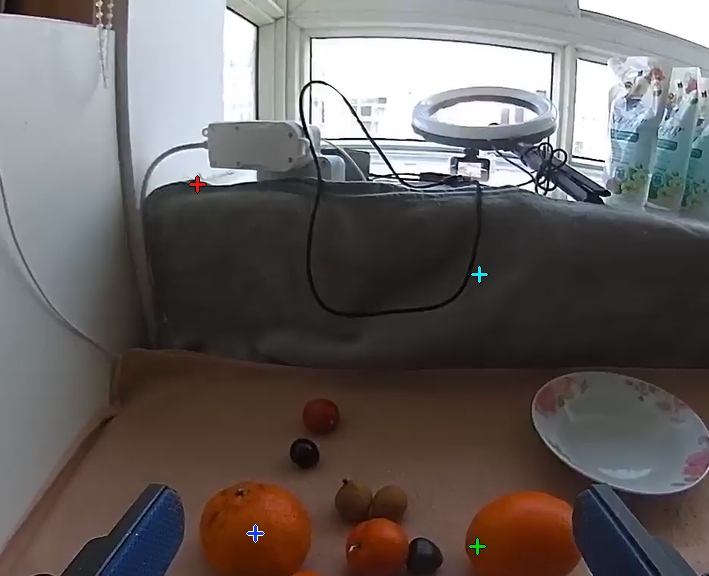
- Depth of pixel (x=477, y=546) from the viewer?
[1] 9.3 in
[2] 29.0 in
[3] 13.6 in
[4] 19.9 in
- [1]
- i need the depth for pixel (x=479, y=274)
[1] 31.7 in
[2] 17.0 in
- [2]
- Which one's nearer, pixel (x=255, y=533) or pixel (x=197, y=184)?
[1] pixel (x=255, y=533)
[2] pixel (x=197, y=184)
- [1]
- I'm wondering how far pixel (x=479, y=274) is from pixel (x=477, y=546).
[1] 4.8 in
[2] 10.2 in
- [2]
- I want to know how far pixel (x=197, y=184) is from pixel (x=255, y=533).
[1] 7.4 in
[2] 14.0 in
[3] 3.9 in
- [2]
